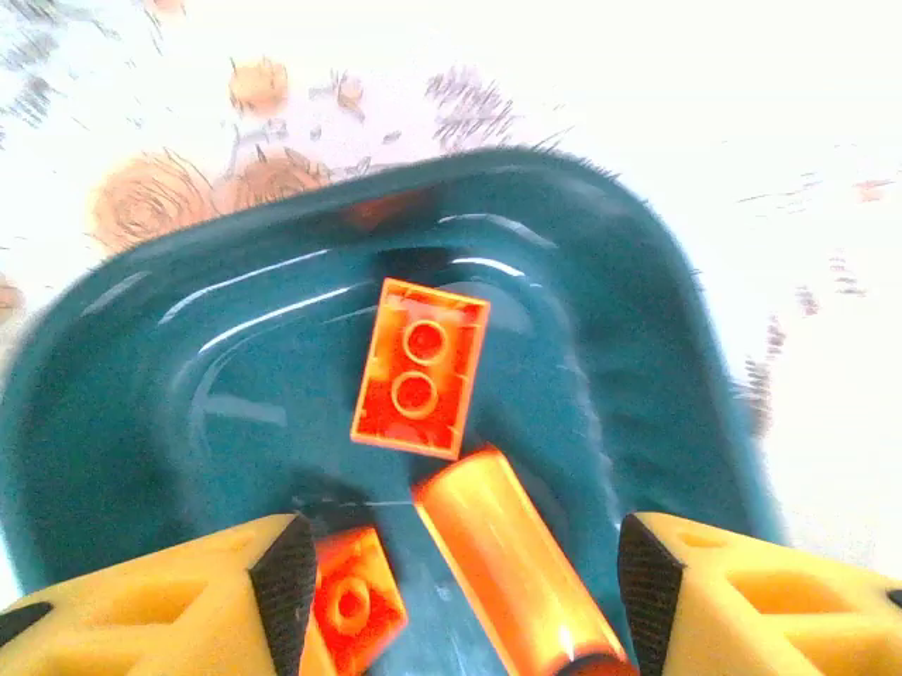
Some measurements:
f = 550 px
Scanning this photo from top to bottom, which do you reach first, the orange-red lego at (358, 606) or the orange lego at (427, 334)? The orange lego.
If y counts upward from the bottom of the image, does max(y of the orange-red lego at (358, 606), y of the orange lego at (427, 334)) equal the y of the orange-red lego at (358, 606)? No.
